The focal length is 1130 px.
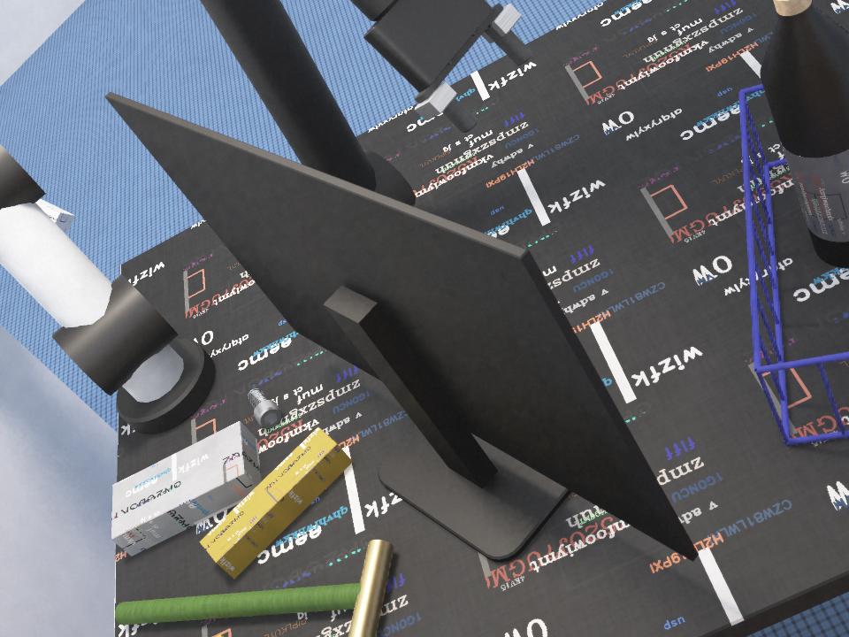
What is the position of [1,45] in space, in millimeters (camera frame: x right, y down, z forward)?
(-1609, -1038, 4286)

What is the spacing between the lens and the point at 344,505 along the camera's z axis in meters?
1.24

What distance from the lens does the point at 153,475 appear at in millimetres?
1354

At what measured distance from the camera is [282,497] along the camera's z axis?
123.7cm

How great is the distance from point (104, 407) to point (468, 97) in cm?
138.4

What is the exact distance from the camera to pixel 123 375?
140.4cm

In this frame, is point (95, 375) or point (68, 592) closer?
point (95, 375)

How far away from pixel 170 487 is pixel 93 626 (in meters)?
0.47

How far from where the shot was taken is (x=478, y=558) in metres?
1.11

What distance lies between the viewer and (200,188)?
1.13 metres

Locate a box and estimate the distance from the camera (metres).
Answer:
(276, 502), 1.235 metres

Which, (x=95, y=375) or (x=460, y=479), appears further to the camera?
(x=95, y=375)

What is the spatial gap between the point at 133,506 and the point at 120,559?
2.72 inches

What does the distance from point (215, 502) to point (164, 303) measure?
0.45 metres

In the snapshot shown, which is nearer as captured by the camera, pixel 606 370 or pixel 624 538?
pixel 624 538

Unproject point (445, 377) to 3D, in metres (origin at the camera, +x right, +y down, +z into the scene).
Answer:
(0.019, 0.054, 1.027)

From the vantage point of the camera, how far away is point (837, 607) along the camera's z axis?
1.56 metres

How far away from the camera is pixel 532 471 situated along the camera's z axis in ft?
3.74
